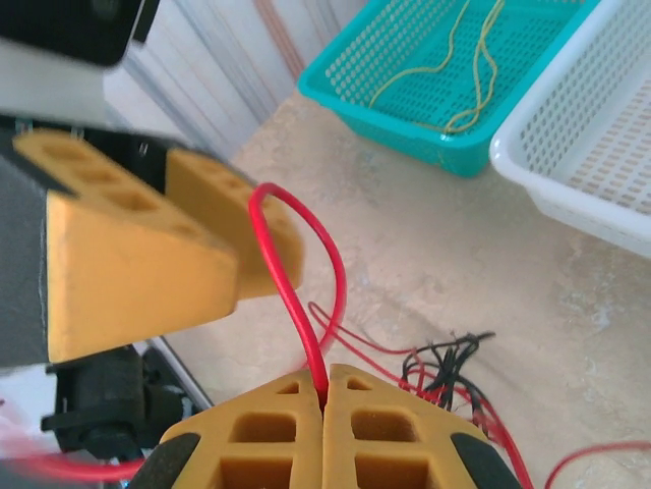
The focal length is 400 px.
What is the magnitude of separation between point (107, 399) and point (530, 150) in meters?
0.436

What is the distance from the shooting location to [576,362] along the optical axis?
334mm

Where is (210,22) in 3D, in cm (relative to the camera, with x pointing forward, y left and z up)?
(60.2, 17.1, 33.1)

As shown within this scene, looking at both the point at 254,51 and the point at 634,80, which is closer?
the point at 634,80

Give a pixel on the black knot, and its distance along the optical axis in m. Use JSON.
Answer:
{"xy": [442, 362], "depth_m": 0.375}

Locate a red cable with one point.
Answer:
(291, 300)

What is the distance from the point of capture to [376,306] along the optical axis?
16.89 inches

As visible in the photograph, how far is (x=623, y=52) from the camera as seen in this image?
1.343ft

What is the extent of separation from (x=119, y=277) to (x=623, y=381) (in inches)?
14.97

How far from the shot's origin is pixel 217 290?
0.292 ft

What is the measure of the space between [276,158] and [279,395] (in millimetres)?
559

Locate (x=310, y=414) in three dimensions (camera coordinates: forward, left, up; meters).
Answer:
(0.070, 0.002, -0.030)

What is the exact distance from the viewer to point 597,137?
1.365 ft

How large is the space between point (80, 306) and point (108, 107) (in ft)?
1.902

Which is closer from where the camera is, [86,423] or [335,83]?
[86,423]

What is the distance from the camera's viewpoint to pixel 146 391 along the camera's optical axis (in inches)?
15.37

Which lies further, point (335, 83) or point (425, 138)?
point (335, 83)

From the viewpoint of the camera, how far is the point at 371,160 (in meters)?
0.532

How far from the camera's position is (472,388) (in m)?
0.354
